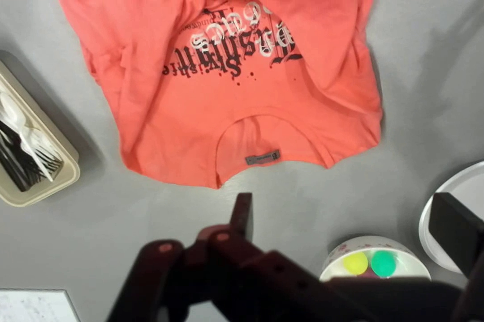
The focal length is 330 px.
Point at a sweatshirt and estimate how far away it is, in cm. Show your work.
Pixel: (266, 96)
Opposite edges: (104, 94), (379, 94)
Apparent size = 379 - 104 = 275 px
Actual size ≈ 37.5 cm
Depth = focal length × actual size / apparent size = 330 × 37.5 / 275 = 45.0 cm
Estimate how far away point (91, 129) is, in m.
0.508
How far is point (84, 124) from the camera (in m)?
0.505
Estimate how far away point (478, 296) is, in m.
0.079
